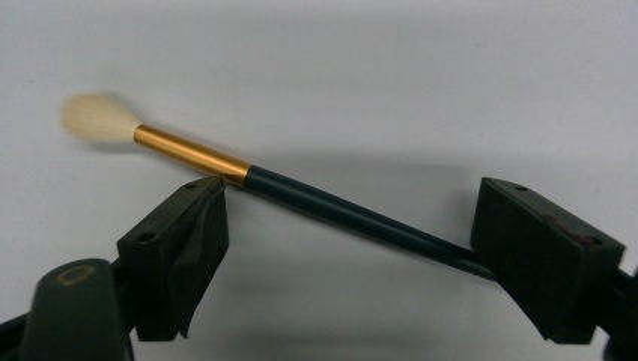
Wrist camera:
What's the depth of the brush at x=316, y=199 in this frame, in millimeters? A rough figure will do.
Around 99 mm.

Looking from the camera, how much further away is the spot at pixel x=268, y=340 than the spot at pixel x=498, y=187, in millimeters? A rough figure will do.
Around 21 mm.

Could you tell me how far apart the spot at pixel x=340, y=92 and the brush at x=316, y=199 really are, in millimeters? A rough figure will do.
Around 35 mm.

